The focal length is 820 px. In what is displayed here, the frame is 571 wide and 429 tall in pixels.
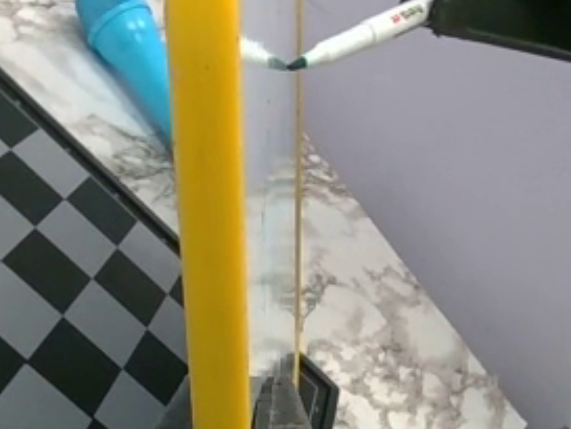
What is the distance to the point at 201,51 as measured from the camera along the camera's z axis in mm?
76

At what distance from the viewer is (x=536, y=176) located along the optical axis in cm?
76.1

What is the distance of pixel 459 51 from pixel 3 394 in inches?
23.13

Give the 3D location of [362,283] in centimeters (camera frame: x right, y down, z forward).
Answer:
(6.4, 5.8, 67.7)

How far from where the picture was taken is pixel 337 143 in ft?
2.749

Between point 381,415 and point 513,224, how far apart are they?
0.293m

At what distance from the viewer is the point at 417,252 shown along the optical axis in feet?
2.676

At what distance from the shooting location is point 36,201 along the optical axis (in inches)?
15.56

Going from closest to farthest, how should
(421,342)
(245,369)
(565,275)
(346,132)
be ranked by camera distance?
(245,369)
(421,342)
(565,275)
(346,132)

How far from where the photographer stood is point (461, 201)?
0.792 m

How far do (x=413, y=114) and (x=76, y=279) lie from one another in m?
0.493

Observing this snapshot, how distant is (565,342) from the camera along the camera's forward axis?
76.6 centimetres

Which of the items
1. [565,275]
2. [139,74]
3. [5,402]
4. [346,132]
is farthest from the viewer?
[346,132]

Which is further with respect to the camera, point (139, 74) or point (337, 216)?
point (337, 216)

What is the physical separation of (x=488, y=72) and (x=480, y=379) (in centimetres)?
28.2

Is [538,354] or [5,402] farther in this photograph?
[538,354]

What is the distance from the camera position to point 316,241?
26.06 inches

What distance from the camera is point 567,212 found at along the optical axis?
2.469 feet

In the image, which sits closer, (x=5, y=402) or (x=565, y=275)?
(x=5, y=402)

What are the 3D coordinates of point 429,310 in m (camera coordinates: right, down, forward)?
(0.133, 0.089, 0.752)

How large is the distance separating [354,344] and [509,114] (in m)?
0.295

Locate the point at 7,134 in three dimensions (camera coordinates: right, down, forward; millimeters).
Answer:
(-139, -39, 414)

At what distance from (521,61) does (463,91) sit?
58mm
